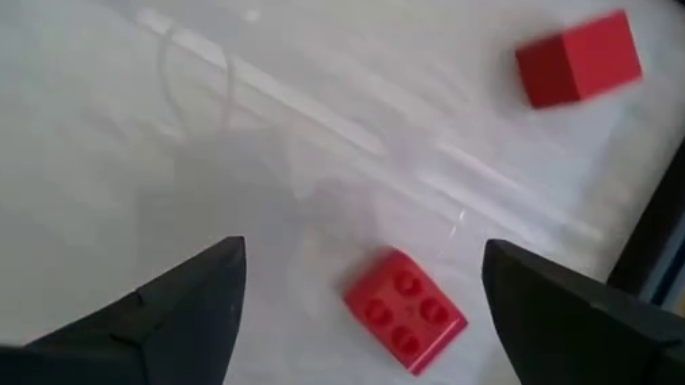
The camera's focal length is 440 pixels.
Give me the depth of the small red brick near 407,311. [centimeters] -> 18.1 cm.
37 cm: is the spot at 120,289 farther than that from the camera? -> No.
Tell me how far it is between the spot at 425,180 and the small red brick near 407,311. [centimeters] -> 5.6 cm.
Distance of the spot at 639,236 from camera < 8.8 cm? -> No.
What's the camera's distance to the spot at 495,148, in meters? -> 0.200 m.
